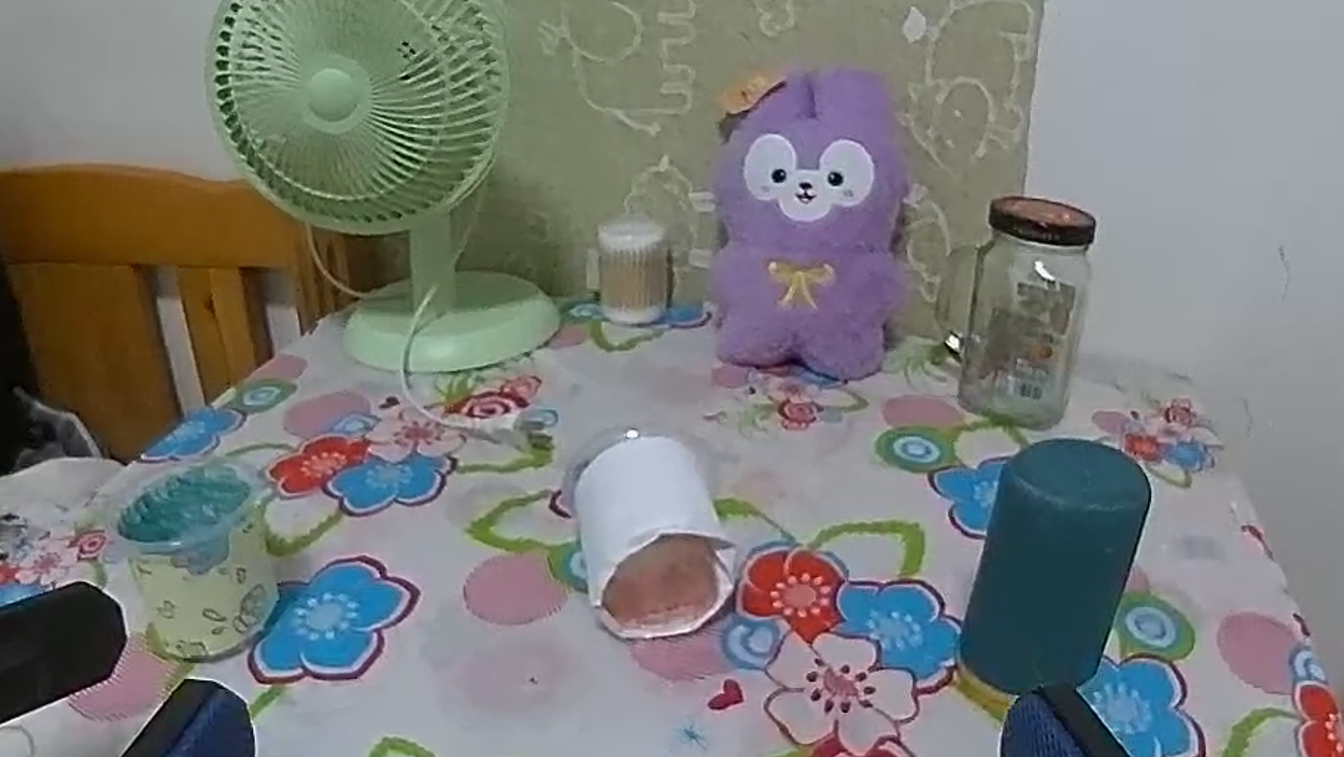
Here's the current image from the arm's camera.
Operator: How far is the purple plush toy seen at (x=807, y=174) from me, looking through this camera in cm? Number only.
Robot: 60.0
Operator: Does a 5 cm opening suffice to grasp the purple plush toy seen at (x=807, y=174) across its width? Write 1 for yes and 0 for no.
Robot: 0
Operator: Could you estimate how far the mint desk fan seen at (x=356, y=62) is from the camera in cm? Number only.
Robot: 50.7
